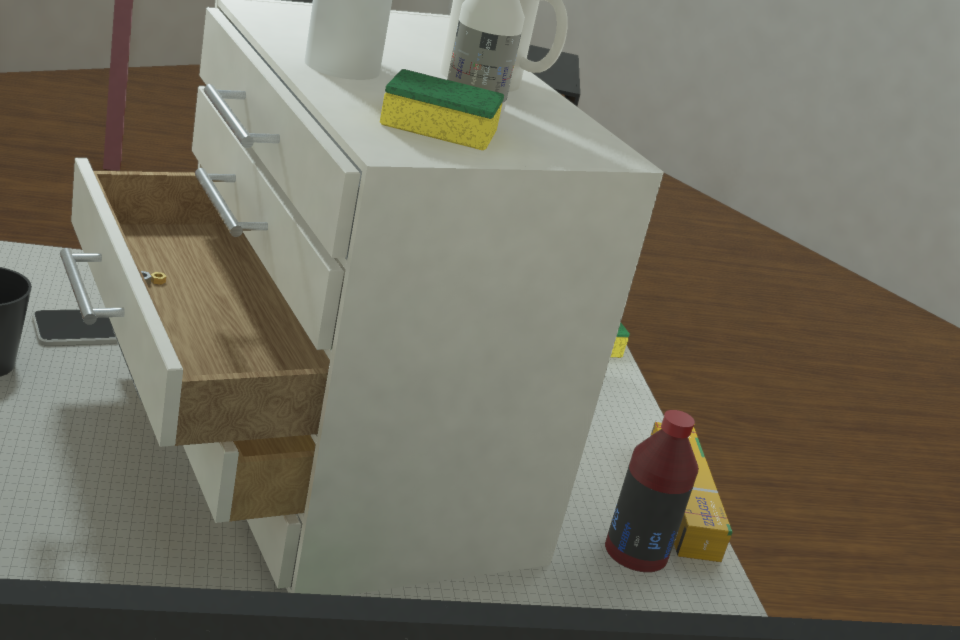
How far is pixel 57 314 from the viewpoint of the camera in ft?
4.738

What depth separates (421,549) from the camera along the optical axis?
3.746ft

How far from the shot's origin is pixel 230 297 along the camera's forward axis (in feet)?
3.980

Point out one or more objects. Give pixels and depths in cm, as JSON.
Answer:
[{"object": "bottle", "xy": [654, 496], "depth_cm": 120.9}]

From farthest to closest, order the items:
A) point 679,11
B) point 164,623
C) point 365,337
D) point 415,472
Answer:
point 679,11
point 415,472
point 365,337
point 164,623

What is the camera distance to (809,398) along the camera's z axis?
319.8cm

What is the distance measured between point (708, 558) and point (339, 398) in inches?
18.91

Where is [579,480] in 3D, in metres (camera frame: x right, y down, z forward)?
(0.110, 0.177, 1.373)

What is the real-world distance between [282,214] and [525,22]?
11.28 inches

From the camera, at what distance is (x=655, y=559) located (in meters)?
1.245

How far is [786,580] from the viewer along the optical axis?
2479 millimetres

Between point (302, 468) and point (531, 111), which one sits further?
point (531, 111)

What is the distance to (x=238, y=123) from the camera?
1.056 metres

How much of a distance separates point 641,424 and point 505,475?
0.407 meters

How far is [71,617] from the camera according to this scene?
0.666m

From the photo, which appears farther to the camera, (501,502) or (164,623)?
(501,502)

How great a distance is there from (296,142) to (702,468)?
2.006 ft

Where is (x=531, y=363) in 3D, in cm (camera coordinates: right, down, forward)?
(4.5, 3.8, 108.5)
